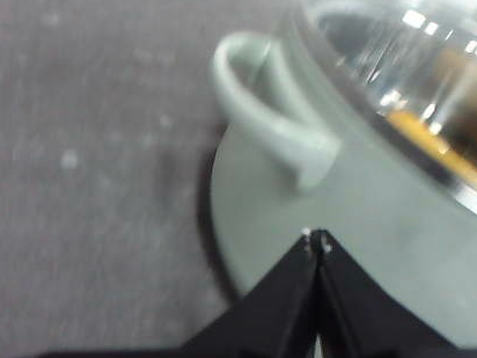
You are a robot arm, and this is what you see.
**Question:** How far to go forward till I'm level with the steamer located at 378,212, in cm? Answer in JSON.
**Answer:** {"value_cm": 6}

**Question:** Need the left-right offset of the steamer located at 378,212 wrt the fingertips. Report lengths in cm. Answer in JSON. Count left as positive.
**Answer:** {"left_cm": -2}

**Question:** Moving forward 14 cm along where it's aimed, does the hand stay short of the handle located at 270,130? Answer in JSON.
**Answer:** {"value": false}

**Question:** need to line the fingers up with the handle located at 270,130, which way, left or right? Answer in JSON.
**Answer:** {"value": "left"}

